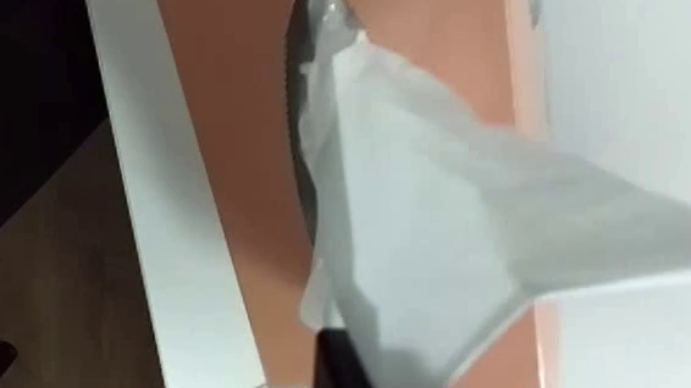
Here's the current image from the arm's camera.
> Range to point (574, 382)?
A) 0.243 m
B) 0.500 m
B
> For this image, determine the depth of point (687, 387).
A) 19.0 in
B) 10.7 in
A
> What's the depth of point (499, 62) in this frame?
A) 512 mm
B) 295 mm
B
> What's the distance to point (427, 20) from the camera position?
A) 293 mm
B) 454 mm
A
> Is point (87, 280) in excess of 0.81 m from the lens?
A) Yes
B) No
A
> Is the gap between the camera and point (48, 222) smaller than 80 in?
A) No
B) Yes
B
